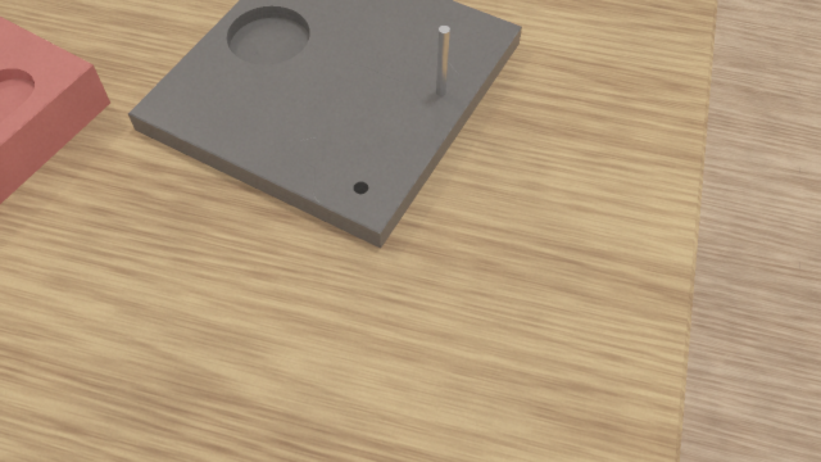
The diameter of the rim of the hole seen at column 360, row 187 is 0.006 m.
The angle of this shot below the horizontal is 57 degrees.
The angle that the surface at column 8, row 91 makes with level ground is 0 degrees.
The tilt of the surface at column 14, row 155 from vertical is 0 degrees.
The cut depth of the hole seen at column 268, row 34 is 0.006 m.
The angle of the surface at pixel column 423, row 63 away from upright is 90 degrees.
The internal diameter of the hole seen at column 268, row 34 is 0.035 m.
